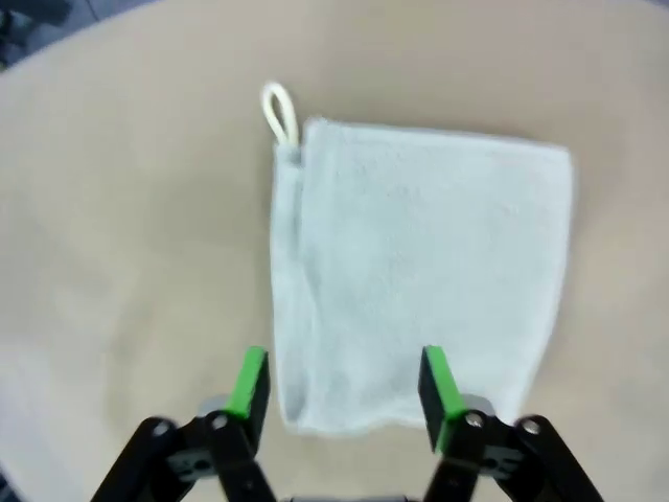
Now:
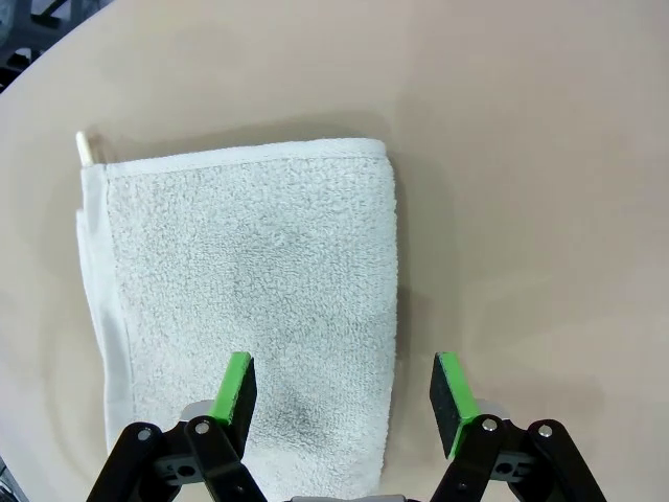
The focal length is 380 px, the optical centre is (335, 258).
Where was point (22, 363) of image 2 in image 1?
[78, 344]
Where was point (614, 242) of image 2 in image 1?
[655, 220]
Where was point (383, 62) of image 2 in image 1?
[556, 95]
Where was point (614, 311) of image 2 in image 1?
[652, 262]
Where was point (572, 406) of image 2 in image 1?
[628, 325]
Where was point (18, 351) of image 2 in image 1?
[74, 330]
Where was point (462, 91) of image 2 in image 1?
[595, 123]
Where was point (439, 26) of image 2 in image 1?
[586, 80]
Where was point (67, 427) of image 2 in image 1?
[139, 412]
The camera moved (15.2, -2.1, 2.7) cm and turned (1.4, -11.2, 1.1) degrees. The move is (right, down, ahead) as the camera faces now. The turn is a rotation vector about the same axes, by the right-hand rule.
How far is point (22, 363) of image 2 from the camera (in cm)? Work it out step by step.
Match in image 1: (78, 344)
Lens distortion: too large to triangulate
Estimated depth ~ 27.6 cm
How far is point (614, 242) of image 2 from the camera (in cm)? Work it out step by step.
Match in image 1: (655, 220)
Lens distortion: too large to triangulate
Estimated depth ~ 13.1 cm
